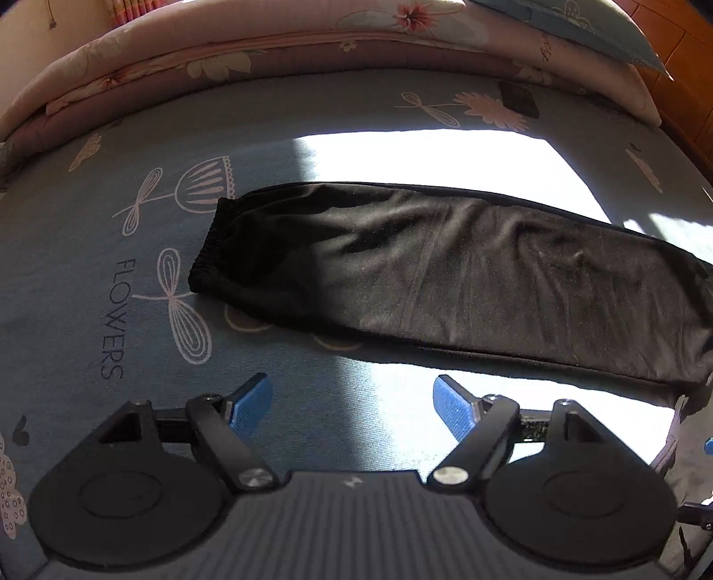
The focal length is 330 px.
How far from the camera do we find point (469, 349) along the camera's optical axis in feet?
0.878

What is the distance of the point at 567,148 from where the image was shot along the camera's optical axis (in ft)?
1.547

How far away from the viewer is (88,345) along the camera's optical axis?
25.9 cm

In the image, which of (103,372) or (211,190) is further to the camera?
(211,190)

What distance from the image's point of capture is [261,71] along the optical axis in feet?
1.758

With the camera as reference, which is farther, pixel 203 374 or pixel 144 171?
pixel 144 171

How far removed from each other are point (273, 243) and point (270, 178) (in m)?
0.117

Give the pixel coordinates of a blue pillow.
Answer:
(575, 22)

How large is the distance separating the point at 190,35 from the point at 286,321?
614 mm

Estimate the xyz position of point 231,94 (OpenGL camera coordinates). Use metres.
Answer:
(-0.232, 0.385, -0.513)

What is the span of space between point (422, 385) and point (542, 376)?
116 mm

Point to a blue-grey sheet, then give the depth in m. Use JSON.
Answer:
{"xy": [276, 111], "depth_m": 0.468}

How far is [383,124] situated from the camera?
44.9 centimetres

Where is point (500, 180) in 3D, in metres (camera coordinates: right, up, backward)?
(0.195, 0.158, -0.395)

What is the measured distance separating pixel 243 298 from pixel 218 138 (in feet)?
0.986

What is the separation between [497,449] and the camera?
73mm

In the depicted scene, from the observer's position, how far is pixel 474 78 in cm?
59.4

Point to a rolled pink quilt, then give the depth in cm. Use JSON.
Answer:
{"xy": [267, 40], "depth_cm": 49.1}

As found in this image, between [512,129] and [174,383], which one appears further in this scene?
[512,129]

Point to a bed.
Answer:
(67, 250)

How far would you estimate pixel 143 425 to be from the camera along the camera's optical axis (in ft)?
0.245
